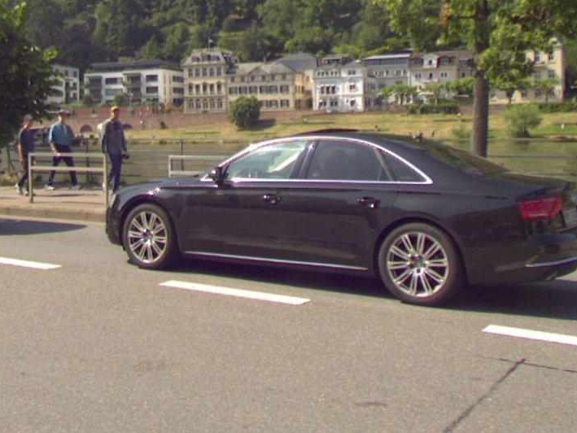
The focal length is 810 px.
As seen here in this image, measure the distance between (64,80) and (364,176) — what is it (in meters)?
12.3

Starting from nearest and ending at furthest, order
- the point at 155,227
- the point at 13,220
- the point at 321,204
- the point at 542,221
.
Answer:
1. the point at 542,221
2. the point at 321,204
3. the point at 155,227
4. the point at 13,220

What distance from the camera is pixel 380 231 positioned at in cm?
744

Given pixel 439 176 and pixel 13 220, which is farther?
pixel 13 220

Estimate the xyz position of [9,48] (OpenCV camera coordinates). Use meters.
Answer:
(-6.55, -3.80, 18.14)

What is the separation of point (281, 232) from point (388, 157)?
4.01 feet

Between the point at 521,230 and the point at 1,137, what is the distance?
869cm

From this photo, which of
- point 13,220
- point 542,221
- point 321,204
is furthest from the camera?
point 13,220

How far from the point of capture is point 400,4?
12.5 metres

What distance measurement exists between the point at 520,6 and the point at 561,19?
1.67 metres

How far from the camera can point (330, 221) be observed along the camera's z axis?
7.60 m

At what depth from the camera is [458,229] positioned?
23.6 ft

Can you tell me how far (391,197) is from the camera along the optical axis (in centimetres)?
743

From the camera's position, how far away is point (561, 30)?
1185 centimetres

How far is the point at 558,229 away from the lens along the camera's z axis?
6.66 meters

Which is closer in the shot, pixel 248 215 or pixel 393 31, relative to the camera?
pixel 248 215

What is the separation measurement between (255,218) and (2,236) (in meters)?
5.13

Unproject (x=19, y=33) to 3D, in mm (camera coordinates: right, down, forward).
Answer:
(-6379, -4199, 18397)

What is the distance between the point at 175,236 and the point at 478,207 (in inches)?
122

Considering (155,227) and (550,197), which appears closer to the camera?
(550,197)

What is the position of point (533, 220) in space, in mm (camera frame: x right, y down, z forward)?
(1910, 8, 6901)

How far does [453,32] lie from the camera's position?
13285 mm

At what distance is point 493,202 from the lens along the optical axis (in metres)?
7.11
